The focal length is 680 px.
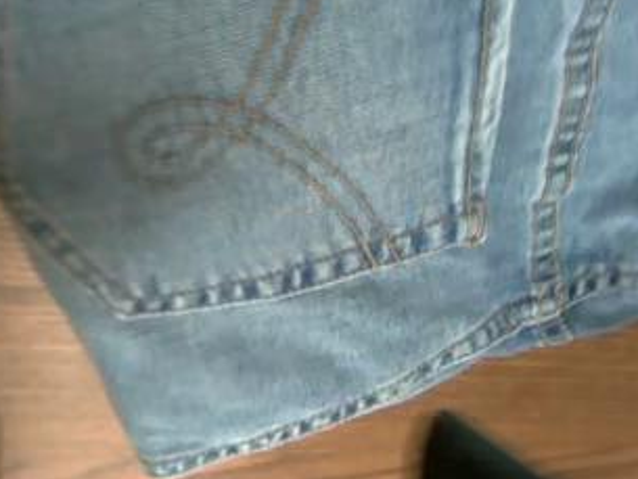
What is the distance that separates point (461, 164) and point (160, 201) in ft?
0.369

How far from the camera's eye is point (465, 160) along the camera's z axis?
262 millimetres

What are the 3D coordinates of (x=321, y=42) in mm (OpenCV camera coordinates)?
(0, -64, 222)

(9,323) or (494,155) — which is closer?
(9,323)

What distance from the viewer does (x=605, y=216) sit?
0.302 m

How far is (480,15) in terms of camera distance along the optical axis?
23.5 centimetres

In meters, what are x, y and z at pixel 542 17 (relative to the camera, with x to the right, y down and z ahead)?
(0.075, -0.076, 0.242)

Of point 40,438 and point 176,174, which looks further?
point 40,438

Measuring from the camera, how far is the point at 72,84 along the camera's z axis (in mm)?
203

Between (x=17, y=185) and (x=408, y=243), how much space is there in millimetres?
149

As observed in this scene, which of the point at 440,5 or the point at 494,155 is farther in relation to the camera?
the point at 494,155

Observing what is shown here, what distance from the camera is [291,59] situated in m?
0.222

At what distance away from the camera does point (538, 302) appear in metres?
0.315

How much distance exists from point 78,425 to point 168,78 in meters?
0.156

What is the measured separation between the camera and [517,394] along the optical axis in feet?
1.142

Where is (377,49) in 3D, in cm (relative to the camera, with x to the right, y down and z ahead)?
(1.9, -6.4, 22.9)

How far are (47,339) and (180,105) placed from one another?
0.351 feet

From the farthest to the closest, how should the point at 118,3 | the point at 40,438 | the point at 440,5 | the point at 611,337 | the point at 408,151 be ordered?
the point at 611,337 > the point at 40,438 > the point at 408,151 > the point at 440,5 > the point at 118,3

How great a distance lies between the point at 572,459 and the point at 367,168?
0.747ft

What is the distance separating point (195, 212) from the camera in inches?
9.46

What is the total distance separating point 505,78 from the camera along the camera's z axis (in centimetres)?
25.0

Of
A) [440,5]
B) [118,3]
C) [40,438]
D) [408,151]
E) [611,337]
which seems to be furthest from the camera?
[611,337]

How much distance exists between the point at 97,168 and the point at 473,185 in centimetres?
14.1
